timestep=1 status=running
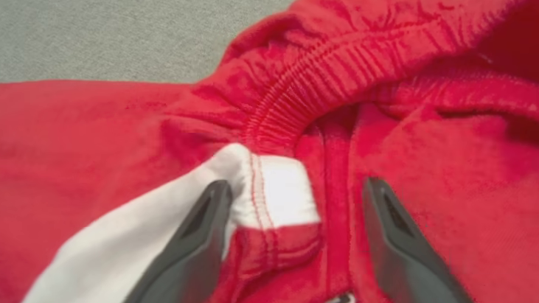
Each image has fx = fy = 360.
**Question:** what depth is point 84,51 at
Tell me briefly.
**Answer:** I'd say 21.7 cm.

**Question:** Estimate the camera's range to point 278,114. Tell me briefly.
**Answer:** Estimated at 12.1 cm.

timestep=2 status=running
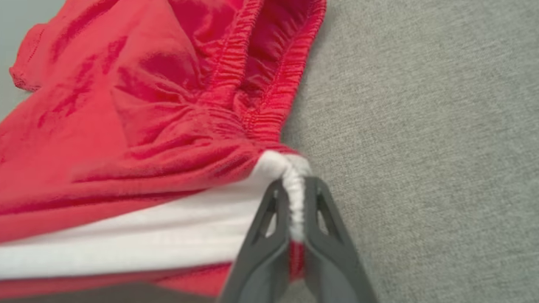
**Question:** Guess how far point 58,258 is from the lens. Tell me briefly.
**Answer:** I'd say 13.2 cm.

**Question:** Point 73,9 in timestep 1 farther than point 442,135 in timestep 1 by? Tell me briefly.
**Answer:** 13.7 cm farther.

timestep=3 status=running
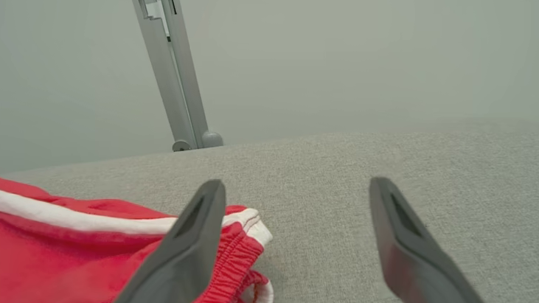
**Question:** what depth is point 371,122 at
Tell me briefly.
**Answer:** It's about 73.4 cm away.

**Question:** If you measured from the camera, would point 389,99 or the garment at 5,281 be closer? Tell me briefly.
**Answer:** The garment at 5,281.

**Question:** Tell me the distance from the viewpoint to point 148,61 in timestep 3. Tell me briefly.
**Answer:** 65.6 cm or so.

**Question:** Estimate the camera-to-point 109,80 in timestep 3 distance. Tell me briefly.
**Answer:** Its depth is about 66.8 cm.

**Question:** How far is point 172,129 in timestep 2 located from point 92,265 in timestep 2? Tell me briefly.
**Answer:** Roughly 5.7 cm in a straight line.

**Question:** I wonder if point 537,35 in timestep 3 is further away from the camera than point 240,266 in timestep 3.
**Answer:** Yes.

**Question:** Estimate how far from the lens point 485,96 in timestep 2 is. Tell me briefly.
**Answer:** It's about 14.9 cm away.

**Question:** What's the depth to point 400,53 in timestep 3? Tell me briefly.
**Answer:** Approximately 67.1 cm.

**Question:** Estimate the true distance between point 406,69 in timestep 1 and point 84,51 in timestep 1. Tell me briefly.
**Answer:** The distance is about 18.6 cm.

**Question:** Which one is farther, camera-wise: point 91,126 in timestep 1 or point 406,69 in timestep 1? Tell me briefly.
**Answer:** The more distant is point 91,126 in timestep 1.

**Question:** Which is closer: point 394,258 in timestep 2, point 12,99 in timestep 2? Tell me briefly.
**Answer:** It looks like point 394,258 in timestep 2 is nearer.

